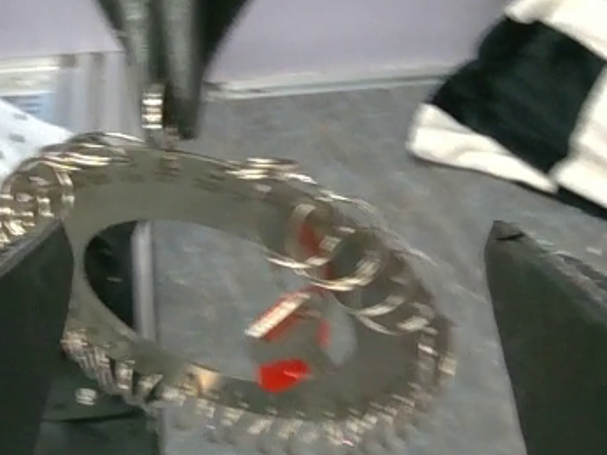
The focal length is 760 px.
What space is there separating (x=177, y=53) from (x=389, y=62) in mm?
691

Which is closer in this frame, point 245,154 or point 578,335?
point 578,335

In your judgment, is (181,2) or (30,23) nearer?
(181,2)

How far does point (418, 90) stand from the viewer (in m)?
0.780

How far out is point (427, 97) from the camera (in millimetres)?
751

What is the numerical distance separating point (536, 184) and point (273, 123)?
253 millimetres

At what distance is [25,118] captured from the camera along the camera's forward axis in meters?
0.471

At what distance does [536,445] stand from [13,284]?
87 millimetres

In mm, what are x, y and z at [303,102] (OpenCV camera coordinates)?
(0, -127, 758)

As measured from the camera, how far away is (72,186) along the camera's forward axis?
0.189m

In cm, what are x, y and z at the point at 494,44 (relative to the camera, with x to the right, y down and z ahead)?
(18.2, -17.5, 71.1)

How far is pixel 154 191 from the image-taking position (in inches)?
7.25

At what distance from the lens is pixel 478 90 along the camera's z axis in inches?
28.74

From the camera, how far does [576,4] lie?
643mm

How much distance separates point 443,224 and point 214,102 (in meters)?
0.258

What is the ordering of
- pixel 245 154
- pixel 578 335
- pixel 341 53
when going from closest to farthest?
pixel 578 335 < pixel 245 154 < pixel 341 53

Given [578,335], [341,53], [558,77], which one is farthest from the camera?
[341,53]

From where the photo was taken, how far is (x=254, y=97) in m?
0.760

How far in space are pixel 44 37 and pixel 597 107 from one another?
54.1cm

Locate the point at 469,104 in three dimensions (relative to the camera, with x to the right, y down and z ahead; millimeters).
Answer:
(162, -121, 734)

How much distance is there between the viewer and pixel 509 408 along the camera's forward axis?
1.851 feet

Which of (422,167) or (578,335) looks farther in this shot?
(422,167)

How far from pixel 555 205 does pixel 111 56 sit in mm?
468
